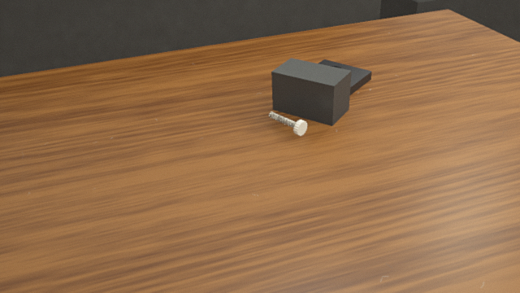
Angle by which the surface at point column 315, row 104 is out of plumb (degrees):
0
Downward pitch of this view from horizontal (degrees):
33
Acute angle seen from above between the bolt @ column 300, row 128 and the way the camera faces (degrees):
44
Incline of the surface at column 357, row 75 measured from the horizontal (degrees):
1
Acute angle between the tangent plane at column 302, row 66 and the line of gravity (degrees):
90
